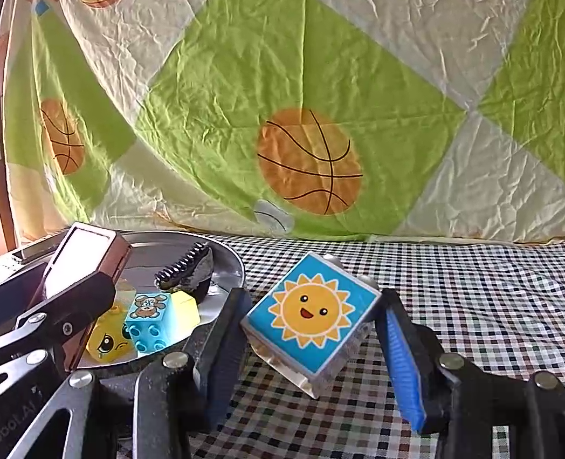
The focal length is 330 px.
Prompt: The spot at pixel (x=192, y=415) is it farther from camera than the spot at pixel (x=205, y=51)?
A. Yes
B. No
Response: B

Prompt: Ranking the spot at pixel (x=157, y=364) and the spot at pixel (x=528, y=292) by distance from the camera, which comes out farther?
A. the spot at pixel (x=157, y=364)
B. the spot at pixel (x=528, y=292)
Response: B

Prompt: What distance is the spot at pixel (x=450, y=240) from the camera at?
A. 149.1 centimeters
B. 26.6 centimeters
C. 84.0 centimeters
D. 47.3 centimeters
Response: D

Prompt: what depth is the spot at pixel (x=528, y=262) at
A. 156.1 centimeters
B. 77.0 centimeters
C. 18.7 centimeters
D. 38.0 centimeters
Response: D

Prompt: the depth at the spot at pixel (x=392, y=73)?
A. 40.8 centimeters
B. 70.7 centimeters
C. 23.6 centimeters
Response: A

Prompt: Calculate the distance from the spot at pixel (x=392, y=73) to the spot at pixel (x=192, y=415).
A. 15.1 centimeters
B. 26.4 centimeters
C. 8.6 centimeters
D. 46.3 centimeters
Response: D

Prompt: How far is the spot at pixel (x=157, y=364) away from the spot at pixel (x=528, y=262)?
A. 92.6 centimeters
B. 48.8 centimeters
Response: B

